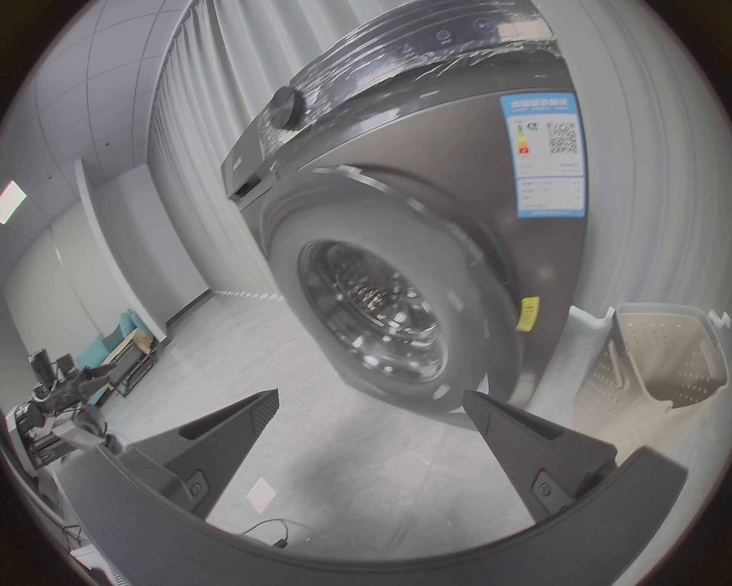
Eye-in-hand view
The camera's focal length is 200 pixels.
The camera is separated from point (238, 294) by 2427 millimeters.
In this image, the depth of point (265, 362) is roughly 1066 millimeters.
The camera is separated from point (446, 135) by 144 millimeters.
